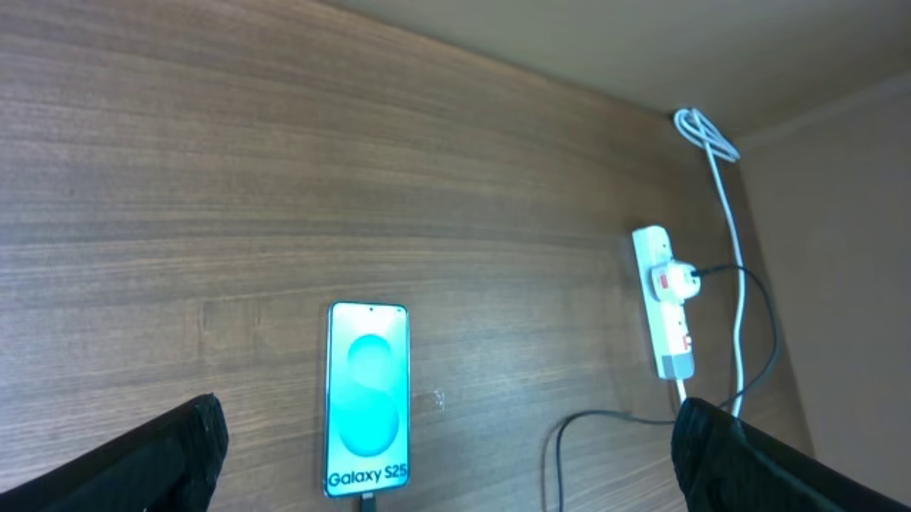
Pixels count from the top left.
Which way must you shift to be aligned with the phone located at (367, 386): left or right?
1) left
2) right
1)

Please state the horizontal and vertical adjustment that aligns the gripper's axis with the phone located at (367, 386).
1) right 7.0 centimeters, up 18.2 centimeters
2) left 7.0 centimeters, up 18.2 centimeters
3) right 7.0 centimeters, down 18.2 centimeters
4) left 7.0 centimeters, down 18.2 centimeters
4)

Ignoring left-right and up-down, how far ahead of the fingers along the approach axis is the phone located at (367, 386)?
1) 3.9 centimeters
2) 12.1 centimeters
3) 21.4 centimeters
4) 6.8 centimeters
3)

